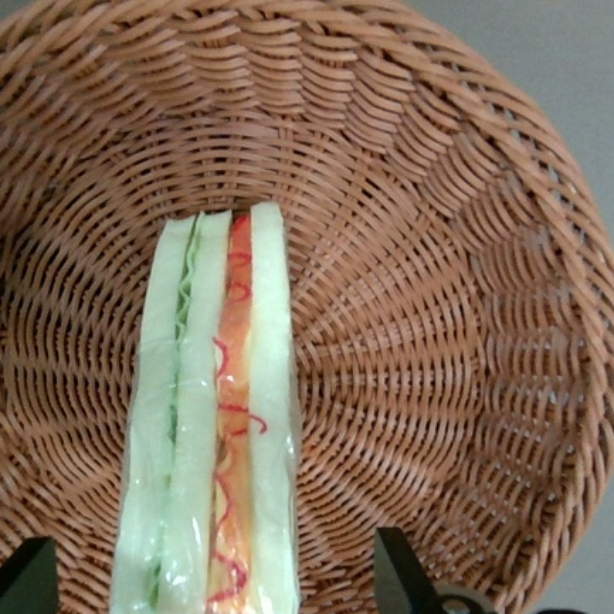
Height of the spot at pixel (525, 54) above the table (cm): 0.0
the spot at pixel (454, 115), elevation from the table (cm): 5.2
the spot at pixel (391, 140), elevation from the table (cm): 2.4
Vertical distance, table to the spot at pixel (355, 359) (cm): 1.6
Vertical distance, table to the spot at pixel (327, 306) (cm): 1.5
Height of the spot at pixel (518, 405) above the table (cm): 3.1
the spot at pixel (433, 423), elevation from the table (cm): 1.7
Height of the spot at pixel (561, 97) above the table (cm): 0.0
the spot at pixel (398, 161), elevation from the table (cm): 1.9
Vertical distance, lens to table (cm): 24.6
